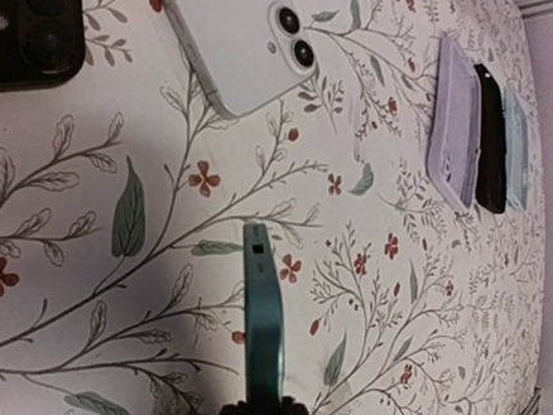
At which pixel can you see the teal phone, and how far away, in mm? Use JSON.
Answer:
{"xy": [261, 323], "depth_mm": 83}

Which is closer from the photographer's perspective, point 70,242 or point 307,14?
point 70,242

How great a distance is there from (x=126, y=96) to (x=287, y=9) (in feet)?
0.308

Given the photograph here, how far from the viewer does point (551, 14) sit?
2.203 feet

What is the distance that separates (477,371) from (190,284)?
0.359 metres

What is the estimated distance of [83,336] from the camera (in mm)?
132

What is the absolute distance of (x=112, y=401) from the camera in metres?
0.137

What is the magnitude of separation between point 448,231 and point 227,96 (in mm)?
238

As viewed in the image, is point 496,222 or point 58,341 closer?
point 58,341

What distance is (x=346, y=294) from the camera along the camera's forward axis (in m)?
0.233

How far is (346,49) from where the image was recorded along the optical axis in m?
0.245

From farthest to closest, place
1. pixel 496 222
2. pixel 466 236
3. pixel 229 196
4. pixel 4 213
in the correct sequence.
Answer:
pixel 496 222
pixel 466 236
pixel 229 196
pixel 4 213

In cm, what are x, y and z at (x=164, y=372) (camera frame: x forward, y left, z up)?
(15.3, 4.2, -6.3)

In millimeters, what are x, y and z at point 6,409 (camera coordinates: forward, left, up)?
(110, 87, -66)

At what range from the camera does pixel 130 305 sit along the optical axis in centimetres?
14.5

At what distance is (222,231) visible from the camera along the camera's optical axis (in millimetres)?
176

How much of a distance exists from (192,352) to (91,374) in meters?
0.043

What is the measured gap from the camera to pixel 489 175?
1.307 ft
